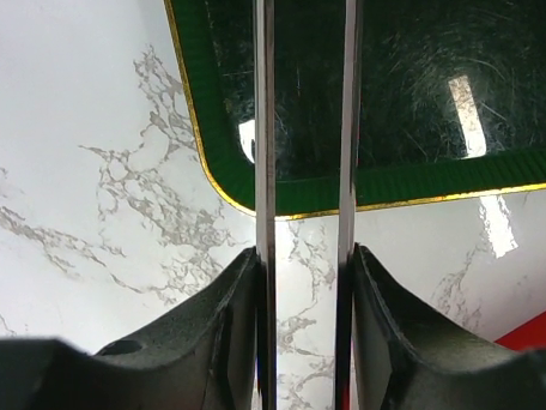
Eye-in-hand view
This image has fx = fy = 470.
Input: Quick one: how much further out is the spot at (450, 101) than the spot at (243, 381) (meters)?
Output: 0.094
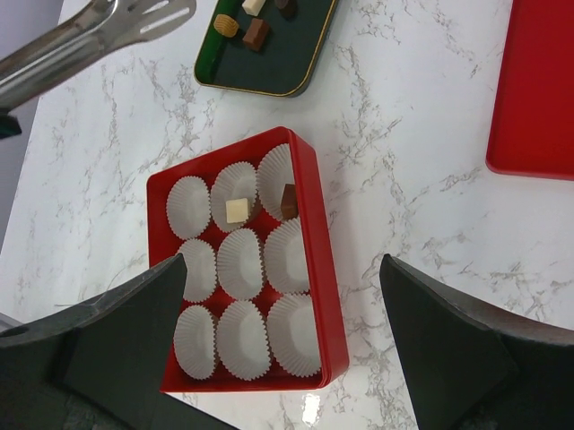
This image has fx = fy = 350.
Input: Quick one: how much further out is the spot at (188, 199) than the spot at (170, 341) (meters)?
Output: 0.312
